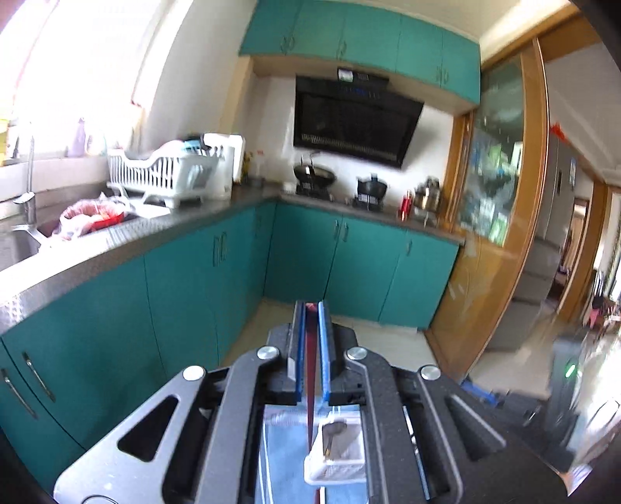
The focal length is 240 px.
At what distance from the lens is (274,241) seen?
4.990 ft

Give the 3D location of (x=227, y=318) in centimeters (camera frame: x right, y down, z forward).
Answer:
(-37.4, 32.5, 99.1)

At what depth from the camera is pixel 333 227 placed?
1457mm

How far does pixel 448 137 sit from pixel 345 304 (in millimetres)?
1656

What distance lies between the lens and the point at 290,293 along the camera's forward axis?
1.61 meters

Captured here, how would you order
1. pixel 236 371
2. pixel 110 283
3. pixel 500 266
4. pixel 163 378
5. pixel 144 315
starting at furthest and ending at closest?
pixel 500 266 > pixel 163 378 > pixel 144 315 > pixel 110 283 > pixel 236 371

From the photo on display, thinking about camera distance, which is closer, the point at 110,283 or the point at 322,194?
the point at 110,283

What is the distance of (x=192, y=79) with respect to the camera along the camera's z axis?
95.2cm

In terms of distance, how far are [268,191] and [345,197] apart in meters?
0.71

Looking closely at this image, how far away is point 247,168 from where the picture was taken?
5.097ft

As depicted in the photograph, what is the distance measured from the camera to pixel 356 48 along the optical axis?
45.64 inches

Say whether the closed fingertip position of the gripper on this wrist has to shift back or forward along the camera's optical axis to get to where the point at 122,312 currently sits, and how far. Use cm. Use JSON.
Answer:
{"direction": "forward", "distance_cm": 21.6}

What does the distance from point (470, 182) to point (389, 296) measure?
40.35 inches

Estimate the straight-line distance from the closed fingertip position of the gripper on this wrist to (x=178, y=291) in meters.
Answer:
0.57

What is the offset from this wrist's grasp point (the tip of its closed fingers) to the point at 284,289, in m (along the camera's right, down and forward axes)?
(-0.182, 0.261, 1.479)

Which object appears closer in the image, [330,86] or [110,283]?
[110,283]

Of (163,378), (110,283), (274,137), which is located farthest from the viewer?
(274,137)

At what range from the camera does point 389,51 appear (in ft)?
3.73

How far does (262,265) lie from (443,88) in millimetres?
1721

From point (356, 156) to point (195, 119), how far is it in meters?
1.19

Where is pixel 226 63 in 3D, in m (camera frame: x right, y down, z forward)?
(-0.568, -1.227, 1.171)

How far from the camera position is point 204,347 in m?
0.77

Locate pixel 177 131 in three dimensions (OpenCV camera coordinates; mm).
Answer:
(-713, -618, 1025)

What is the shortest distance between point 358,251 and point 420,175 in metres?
0.93

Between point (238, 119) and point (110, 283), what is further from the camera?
point (238, 119)

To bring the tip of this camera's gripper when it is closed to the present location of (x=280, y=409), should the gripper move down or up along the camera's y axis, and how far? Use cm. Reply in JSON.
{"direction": "down", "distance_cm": 30.6}

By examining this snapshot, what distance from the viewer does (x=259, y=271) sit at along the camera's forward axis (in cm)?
139.5
